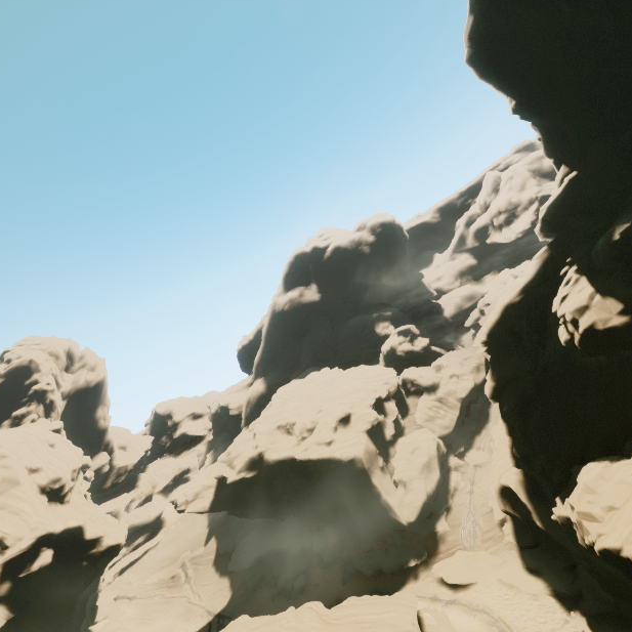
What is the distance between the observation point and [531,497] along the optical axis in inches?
993

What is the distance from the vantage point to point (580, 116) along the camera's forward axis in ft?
55.9

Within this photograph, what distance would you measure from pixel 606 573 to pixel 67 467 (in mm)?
58638

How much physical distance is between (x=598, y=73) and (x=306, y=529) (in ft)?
174

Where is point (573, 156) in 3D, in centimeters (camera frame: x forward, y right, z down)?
(1826, 1438, -889)

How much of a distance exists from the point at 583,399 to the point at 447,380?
29.5 metres

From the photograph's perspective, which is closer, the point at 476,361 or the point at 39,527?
the point at 39,527

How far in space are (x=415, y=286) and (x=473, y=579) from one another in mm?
61677

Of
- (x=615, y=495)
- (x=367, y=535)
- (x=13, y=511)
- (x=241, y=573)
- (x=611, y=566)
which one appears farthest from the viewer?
(x=241, y=573)

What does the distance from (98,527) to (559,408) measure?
158 ft

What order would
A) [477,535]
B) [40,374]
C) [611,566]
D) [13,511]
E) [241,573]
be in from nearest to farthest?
[611,566]
[477,535]
[13,511]
[241,573]
[40,374]

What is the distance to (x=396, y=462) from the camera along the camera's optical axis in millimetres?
37900

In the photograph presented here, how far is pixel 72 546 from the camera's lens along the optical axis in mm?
35473

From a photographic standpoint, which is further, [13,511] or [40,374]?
[40,374]

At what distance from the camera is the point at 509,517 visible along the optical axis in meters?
29.0

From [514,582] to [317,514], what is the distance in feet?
68.7

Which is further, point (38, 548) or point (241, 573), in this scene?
point (241, 573)

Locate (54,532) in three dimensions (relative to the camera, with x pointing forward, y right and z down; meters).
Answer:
(35.08, -27.91, 23.20)

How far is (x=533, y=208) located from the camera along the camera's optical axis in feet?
216

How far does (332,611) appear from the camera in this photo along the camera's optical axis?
23603 millimetres

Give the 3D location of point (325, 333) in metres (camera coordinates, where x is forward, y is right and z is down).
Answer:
(72.74, 2.16, 3.99)

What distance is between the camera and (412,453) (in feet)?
126

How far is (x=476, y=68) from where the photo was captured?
67.1 ft
